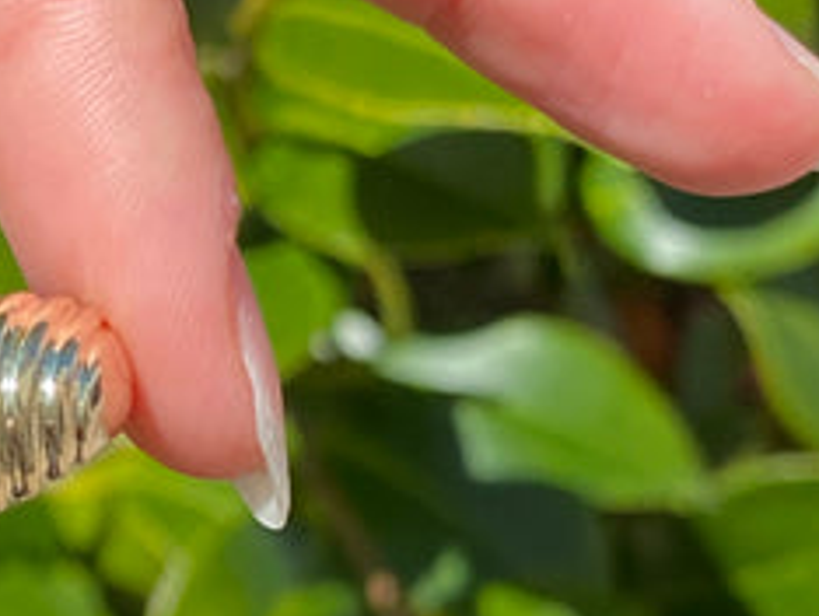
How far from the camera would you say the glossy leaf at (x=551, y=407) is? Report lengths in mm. about 487mm
